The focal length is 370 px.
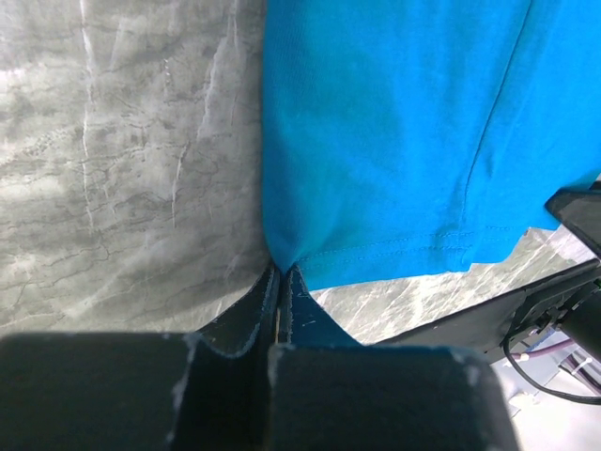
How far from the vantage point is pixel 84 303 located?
0.392 ft

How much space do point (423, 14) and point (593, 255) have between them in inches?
14.16

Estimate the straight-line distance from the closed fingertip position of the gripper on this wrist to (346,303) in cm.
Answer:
5.9

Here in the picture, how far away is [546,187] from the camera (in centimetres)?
19.6

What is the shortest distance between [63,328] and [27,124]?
7.1 centimetres

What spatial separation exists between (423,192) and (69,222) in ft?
0.418

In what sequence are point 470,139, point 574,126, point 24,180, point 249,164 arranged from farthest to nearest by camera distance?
point 574,126 > point 470,139 > point 249,164 > point 24,180

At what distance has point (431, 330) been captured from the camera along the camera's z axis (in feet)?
0.884

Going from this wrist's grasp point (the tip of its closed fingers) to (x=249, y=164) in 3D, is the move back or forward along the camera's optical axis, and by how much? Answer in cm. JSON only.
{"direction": "back", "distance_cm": 3.2}

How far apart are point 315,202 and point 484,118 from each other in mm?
78

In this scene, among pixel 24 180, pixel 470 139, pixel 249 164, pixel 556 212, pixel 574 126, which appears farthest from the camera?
pixel 556 212

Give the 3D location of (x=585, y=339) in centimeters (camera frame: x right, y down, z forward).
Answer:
(28.0, 10.9, 35.5)

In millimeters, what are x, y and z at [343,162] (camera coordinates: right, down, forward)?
(15, -22, 125)

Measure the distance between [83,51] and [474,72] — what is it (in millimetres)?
121

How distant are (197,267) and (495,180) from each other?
140 mm

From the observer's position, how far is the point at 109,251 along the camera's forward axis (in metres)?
0.113

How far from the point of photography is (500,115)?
0.147m

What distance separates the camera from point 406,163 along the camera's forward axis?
13.8 cm

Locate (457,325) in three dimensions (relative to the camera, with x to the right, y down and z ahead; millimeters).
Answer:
(125, 77, 289)

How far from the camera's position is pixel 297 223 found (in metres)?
0.131

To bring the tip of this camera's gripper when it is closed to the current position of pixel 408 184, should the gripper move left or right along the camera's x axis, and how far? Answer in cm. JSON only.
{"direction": "right", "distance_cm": 4.9}

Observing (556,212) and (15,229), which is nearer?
(15,229)

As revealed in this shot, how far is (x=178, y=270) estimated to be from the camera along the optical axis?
12.9cm

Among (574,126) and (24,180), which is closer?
(24,180)

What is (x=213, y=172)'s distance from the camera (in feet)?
0.371

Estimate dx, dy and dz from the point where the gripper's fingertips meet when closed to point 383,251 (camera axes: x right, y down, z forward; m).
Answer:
(0.043, -0.007, 0.013)
